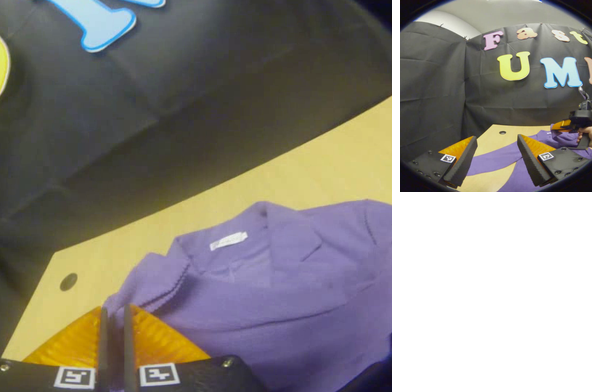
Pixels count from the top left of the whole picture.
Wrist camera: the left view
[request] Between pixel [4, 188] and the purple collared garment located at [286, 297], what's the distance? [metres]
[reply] 0.671 m
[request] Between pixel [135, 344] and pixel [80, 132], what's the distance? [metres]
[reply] 0.432 m
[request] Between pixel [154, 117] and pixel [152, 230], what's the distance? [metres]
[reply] 0.244 m
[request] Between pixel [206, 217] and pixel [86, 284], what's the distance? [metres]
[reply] 0.270 m
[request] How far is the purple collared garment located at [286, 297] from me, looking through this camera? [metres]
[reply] 0.207 m
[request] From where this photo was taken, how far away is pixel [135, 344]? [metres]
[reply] 0.083 m
